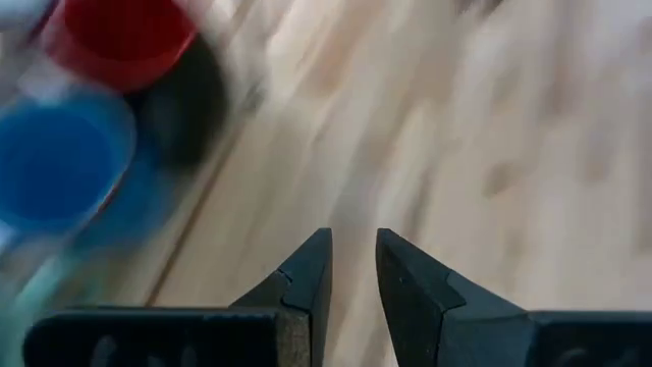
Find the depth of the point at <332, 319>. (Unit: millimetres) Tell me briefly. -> The point at <332, 319> is at a depth of 303 mm.
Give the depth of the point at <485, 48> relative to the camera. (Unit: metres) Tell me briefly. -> From the lens, the point at <485, 48> is about 0.430 m away.
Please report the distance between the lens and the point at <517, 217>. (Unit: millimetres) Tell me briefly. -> The distance from the camera to the point at <517, 217> is 353 mm.
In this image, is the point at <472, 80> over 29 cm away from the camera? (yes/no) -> Yes
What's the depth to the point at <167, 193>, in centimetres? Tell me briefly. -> The depth of the point at <167, 193> is 31.6 cm.
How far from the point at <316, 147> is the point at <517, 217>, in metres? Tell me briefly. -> The point at <517, 217> and the point at <316, 147> sit about 0.229 m from each other.
